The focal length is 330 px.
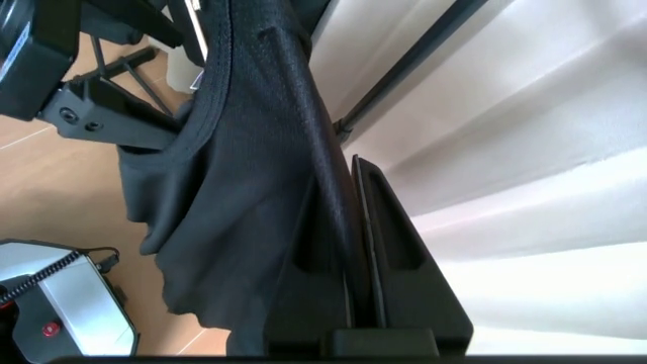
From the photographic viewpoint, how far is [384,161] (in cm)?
78.1

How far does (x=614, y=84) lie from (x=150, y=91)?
1218 millimetres

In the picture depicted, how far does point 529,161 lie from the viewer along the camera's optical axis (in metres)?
0.51

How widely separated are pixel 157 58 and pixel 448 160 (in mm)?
1122

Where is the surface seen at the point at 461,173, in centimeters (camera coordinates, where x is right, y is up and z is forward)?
(27.1, 1.6, 62.3)

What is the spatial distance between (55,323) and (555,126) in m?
1.08

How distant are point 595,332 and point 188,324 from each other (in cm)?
103.0

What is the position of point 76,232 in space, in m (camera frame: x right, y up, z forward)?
(-0.723, -0.150, 0.964)

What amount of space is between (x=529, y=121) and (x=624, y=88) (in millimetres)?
114

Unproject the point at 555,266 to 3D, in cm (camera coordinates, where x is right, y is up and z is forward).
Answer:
(42.8, -15.3, 58.3)

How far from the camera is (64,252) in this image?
31.94 inches

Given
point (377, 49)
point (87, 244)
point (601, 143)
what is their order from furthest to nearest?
1. point (87, 244)
2. point (377, 49)
3. point (601, 143)

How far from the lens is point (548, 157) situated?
481 mm

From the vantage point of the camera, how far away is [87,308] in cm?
75.5

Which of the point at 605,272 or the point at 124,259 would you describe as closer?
the point at 605,272

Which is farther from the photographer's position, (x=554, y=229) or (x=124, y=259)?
(x=124, y=259)

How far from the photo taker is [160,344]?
38.29 inches

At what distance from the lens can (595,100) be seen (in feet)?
1.32

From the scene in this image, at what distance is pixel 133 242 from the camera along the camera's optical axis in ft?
3.35

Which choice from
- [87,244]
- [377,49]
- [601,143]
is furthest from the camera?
[87,244]

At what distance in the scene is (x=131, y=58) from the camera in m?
1.18

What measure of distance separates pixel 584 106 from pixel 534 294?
0.42 meters

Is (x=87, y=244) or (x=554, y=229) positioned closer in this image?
(x=554, y=229)
